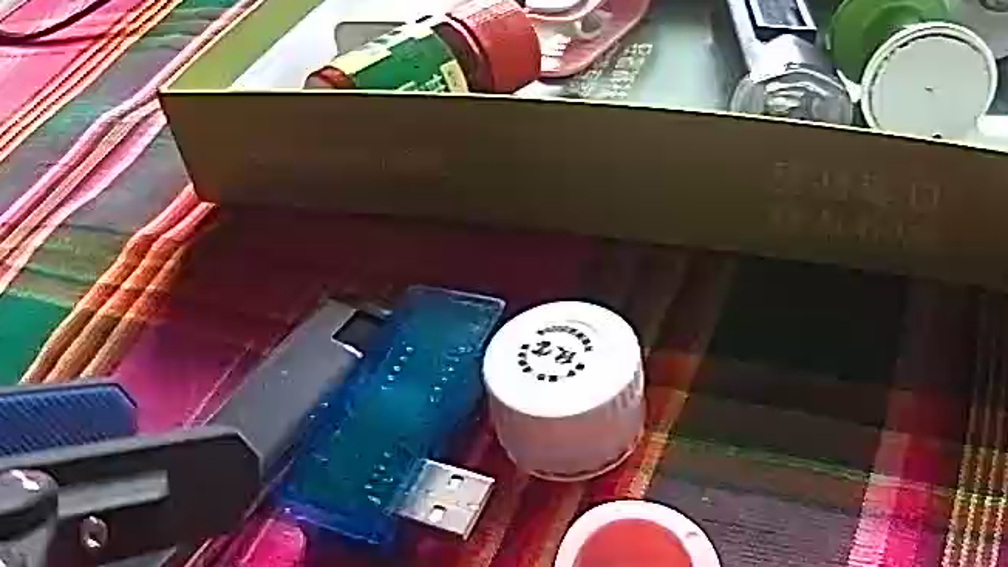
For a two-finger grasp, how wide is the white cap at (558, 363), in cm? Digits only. 2.6
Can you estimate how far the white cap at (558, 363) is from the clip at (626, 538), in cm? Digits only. 4.6
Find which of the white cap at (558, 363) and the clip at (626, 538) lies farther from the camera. white cap
